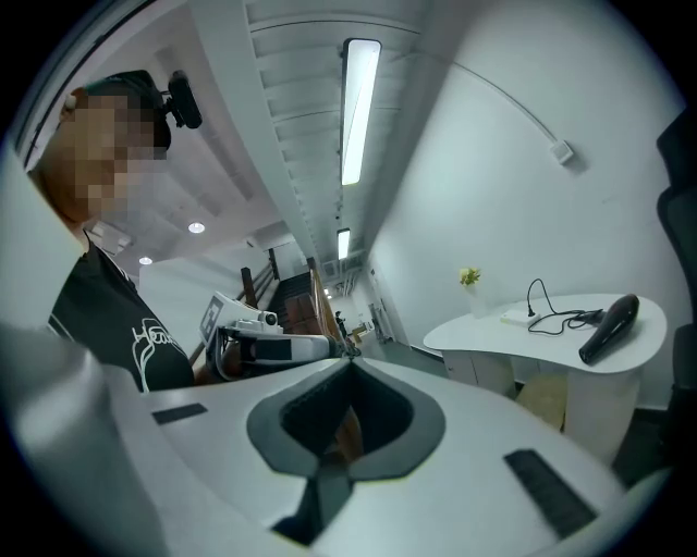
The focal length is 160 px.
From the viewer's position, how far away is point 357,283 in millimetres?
4774

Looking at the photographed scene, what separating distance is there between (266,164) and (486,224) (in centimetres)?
171.0

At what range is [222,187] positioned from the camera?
2179mm

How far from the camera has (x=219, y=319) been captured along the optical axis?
0.514 feet

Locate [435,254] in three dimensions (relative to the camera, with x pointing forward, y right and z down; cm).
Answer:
(153.7, 85.9, -24.2)

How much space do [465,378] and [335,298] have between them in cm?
423.3

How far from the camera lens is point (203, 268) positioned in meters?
2.122

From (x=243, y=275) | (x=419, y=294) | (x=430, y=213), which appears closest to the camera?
(x=430, y=213)

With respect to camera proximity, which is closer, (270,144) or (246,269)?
(270,144)

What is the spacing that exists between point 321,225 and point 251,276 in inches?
75.34

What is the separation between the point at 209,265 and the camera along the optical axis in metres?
2.291

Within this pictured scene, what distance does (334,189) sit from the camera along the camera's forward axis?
2.013m

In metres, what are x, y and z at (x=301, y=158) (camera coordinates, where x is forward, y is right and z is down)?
(1.406, -0.485, -1.206)

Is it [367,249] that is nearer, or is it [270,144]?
[270,144]

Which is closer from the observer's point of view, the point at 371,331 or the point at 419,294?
the point at 419,294

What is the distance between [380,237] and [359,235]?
2.881ft

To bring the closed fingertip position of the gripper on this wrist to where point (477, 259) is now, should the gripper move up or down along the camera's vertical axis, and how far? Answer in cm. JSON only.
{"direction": "up", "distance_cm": 19.3}

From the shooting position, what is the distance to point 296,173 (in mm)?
1566

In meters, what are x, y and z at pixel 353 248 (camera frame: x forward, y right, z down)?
(4.036, 0.097, -0.734)

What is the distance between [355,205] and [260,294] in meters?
2.906

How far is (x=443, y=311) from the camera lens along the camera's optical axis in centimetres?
166.7

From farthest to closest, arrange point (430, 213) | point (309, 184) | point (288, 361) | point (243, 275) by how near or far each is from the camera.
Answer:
1. point (243, 275)
2. point (309, 184)
3. point (430, 213)
4. point (288, 361)

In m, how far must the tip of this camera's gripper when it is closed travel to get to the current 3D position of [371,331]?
4.851

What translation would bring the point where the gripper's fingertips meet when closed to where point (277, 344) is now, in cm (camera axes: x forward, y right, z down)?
(3.3, -6.0, 0.9)

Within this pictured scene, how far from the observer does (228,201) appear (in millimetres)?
2502

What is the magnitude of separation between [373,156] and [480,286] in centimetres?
173.5

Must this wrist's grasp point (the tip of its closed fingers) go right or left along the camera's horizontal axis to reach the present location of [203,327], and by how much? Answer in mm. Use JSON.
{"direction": "left", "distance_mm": 183}
